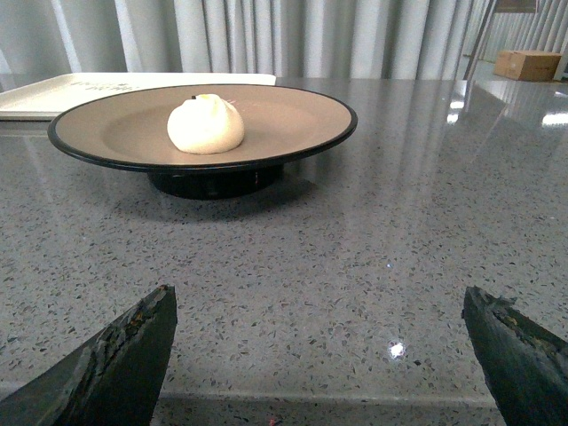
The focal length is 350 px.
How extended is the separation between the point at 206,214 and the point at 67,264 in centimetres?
8.3

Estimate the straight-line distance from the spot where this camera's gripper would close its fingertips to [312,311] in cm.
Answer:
6.2

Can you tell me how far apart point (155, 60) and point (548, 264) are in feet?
2.383

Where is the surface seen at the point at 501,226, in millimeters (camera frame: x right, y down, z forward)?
(138, 6, 223)

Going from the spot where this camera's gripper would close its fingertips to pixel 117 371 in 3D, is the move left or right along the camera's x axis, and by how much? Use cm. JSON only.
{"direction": "left", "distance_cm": 4.2}

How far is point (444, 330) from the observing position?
150 millimetres

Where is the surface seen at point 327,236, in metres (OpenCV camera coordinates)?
(0.026, 0.012, 0.212)

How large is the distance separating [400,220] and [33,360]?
203 millimetres

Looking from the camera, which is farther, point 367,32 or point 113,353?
point 367,32

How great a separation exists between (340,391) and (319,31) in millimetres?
674

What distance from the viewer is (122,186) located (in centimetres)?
26.7

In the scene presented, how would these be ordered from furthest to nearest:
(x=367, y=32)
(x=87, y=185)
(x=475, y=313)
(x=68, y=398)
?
(x=367, y=32)
(x=87, y=185)
(x=475, y=313)
(x=68, y=398)

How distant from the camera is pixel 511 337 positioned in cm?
8.0

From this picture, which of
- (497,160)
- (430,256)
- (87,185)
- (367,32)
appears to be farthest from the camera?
(367,32)

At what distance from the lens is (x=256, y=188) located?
0.265 m

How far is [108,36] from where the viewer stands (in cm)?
69.7

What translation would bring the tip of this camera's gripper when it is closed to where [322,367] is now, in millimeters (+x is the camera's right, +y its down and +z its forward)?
(7, 35, 34)

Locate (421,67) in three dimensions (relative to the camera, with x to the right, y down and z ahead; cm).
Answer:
(26.8, -29.5, 68.8)

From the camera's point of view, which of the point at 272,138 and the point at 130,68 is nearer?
the point at 272,138

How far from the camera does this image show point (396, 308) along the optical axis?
0.161 metres

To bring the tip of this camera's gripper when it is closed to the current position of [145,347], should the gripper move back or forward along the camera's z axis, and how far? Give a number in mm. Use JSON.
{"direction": "back", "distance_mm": 17}

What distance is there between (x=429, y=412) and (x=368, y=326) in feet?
0.131

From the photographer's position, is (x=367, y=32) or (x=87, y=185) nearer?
(x=87, y=185)

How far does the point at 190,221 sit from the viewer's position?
0.225 meters

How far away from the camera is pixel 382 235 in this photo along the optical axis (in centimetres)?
21.4

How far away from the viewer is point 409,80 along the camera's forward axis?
665 mm

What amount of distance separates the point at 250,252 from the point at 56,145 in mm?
138
